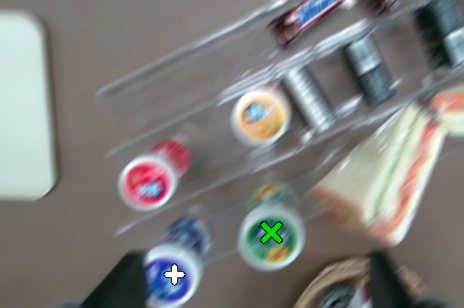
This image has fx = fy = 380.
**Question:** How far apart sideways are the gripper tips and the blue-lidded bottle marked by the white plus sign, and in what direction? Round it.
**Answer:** Left 9 centimetres.

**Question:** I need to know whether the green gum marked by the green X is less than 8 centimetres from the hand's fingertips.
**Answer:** No.

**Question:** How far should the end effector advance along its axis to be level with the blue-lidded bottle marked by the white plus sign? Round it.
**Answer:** Around 17 centimetres.

